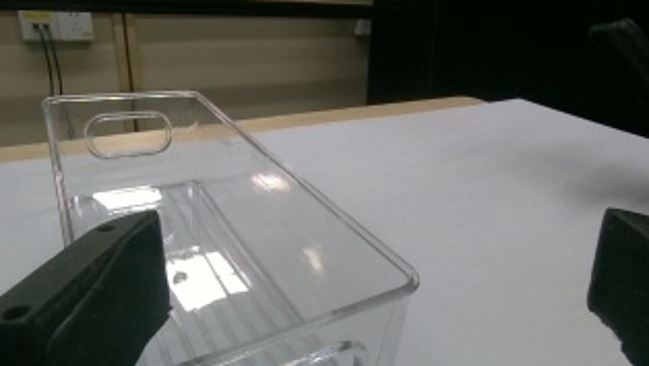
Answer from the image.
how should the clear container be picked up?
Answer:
gently, by the rim or handle
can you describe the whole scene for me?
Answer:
a clear, empty plastic bin with a cut-out handle sits on a white-covered table, between and beyond two dark gripper fingers. behind the table there's a beige wall with an outlet and cables on the left, and a large black area on the right. light is reflecting off the plastic.
Need depth of pixel column 199, row 230 from the camera. Tell me briefly.
Answer:
Looks like 29.9 cm.
farther from camera: the bin at column 236, row 251 than pixel column 275, row 199? Reply YES or NO.
Answer:
YES
Is pixel column 282, row 197 or is pixel column 358, row 85 the farther one from the camera? Tell me briefly.
Answer:
Pixel column 358, row 85 is deeper.
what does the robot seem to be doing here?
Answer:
it seems to be reaching toward the table with its gripper open.
Which lies at the greater depth: pixel column 466, row 211 or pixel column 437, row 315? Tell me briefly.
Answer:
Probably pixel column 466, row 211.
